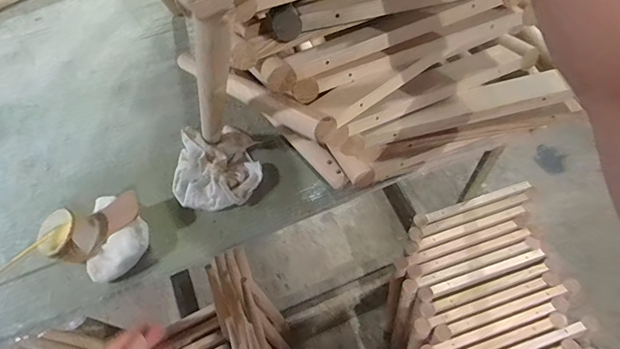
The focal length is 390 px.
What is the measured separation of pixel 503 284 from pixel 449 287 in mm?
134

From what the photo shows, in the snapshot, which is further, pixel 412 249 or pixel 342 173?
pixel 412 249

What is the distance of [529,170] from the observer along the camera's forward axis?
1541 millimetres

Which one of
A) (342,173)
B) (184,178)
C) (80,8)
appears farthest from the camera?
(80,8)

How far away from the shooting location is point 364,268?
1.364 m

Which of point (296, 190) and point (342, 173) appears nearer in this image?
point (342, 173)

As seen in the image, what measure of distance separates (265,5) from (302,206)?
35.9 cm

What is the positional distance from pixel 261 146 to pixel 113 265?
0.330 meters

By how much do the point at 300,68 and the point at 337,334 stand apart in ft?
3.379

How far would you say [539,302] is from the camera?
95.9 centimetres

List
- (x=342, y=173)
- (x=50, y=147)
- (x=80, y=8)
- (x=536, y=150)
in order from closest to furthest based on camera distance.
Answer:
(x=342, y=173), (x=50, y=147), (x=80, y=8), (x=536, y=150)

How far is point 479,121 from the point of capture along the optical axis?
59.2 cm

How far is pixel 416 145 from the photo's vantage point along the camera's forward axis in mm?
609

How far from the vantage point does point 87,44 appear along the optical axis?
35.70 inches

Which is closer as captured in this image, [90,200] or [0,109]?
[90,200]

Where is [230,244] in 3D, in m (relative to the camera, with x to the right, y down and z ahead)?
(-0.139, 0.122, 0.683)

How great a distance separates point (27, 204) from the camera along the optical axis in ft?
2.411

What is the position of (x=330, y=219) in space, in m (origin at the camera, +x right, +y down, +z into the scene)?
(0.080, 0.172, 1.522)

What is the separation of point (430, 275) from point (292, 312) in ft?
1.762

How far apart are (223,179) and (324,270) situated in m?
0.838

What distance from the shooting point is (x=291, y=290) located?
4.658ft

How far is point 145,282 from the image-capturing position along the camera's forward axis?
64.3cm

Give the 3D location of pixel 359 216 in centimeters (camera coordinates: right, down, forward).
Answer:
(19.0, 16.4, 152.3)
